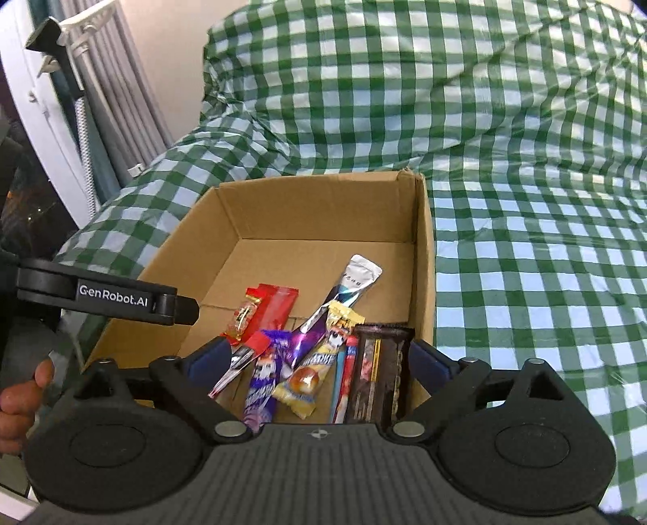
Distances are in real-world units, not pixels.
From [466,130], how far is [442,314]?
0.358 metres

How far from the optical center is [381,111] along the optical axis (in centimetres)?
50.9

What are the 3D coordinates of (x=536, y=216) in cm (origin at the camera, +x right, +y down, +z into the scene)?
(35.2, -8.8, 39.5)

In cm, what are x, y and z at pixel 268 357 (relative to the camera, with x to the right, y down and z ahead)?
(-4.8, 8.0, 26.8)

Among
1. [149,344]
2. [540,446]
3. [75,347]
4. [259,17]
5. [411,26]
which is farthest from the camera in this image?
[259,17]

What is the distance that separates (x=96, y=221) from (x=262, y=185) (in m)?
0.249

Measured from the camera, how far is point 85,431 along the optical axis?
0.141 feet

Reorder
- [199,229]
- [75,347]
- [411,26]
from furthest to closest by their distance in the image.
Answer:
[411,26] → [199,229] → [75,347]

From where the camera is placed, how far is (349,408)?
22.4cm

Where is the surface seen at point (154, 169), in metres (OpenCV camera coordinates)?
(-0.264, -0.161, 0.410)

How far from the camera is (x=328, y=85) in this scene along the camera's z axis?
0.507 metres

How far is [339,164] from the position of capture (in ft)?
1.934

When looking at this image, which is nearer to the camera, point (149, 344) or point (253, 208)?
point (149, 344)

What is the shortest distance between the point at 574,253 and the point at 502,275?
0.140m

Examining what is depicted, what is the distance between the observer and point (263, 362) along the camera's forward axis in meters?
0.266

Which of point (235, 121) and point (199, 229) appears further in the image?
point (235, 121)

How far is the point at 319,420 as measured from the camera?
0.800ft

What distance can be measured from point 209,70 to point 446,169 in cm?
58.5

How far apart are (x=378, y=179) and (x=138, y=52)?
0.966m

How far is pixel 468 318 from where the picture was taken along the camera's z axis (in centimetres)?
31.6

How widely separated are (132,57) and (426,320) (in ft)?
3.569

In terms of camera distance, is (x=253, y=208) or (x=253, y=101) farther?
(x=253, y=101)

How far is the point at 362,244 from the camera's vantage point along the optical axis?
0.399 m
